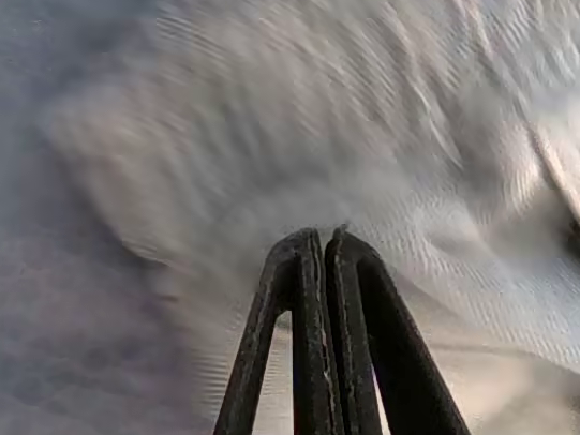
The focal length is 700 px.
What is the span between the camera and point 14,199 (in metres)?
0.128

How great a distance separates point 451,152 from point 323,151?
3.0 cm

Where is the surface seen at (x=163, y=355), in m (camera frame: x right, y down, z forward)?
(-0.029, 0.031, 0.152)

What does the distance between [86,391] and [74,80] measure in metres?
0.064

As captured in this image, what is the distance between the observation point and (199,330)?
15.3 cm

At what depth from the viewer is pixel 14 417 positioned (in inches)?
5.36

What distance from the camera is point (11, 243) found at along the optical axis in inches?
5.08

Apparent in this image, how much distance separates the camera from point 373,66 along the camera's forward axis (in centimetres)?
14.6

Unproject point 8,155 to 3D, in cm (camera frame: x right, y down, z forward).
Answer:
(-5.2, -1.1, 12.6)

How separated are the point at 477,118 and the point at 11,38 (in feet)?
0.317

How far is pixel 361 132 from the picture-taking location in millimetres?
147

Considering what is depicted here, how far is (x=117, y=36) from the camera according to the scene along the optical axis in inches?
5.20

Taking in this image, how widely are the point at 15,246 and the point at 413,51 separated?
0.293ft

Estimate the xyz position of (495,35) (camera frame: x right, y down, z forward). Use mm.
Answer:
(44, -39, 156)

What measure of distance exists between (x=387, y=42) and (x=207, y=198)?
4.9cm

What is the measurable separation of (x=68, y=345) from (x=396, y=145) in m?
0.081

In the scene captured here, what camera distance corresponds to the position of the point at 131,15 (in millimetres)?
133

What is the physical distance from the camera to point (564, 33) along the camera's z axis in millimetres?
164
